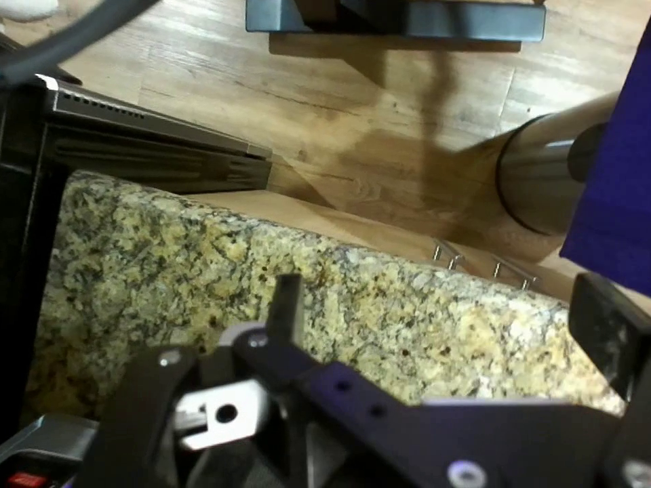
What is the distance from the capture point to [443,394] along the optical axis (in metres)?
0.408

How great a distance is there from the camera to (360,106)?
1219 mm

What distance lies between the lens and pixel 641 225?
0.473m

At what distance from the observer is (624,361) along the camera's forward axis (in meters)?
0.128

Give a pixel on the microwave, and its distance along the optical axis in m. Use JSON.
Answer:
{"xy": [66, 434], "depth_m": 0.388}

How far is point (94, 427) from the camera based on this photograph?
40.5 centimetres

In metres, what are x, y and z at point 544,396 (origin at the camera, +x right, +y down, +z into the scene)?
(0.180, 0.126, 0.401)

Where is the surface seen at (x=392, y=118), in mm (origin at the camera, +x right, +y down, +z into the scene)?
(167, -310, 1218)

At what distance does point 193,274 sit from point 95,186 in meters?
0.107

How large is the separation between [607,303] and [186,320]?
13.66 inches

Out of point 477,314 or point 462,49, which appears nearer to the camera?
point 477,314

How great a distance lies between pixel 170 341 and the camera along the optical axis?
0.424 metres

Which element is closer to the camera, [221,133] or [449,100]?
[221,133]

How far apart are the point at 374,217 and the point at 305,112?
0.311 m

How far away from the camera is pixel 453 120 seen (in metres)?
1.209

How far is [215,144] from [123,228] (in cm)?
40.9

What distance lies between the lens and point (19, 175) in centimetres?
38.1
